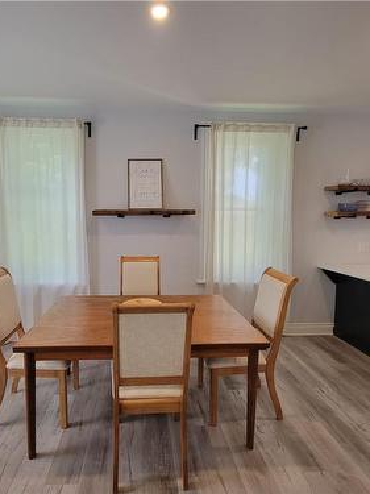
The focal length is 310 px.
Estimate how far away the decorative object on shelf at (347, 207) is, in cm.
340.2
